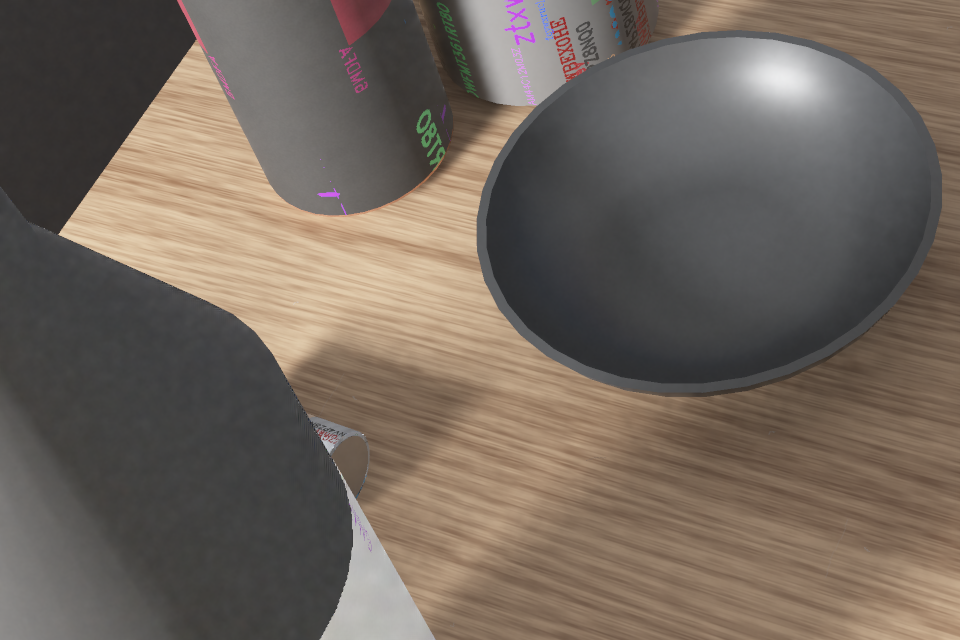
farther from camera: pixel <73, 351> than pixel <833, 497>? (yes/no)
No.
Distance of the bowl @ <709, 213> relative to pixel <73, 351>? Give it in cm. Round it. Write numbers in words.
Thirty-one centimetres.
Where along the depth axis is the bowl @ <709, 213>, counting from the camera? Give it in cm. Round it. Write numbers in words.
Fifty-four centimetres.
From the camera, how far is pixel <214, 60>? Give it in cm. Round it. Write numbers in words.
Fifty-four centimetres.
